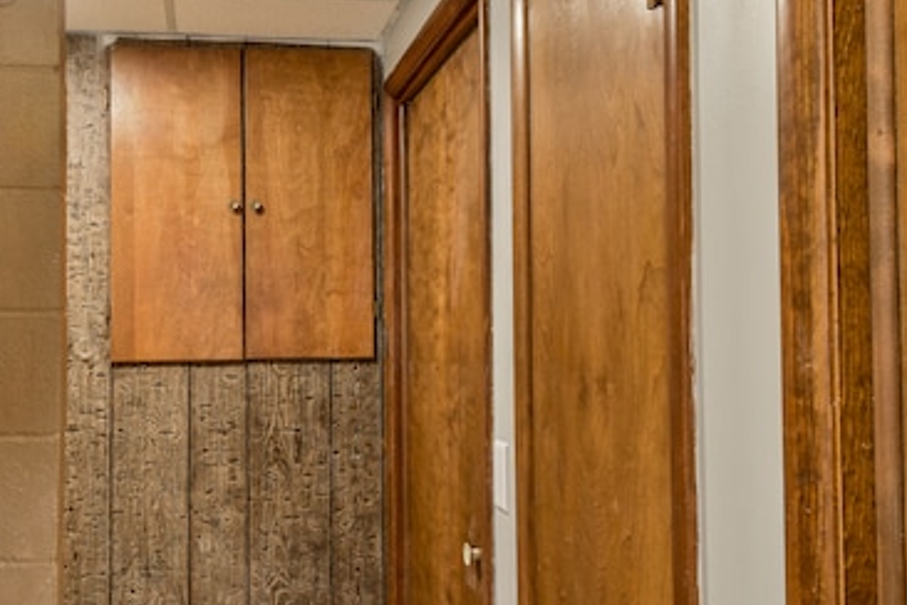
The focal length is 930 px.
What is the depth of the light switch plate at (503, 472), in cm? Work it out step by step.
Endpoints: (501, 439), (503, 513)
Actual span: about 13.8 cm
Span in pixels = sqrt((503 - 501)^2 + (513 - 439)^2) = 74 px
Distance = focal length * actual span / span in pixels = 930 * 13.8 / 74 = 173.4 cm
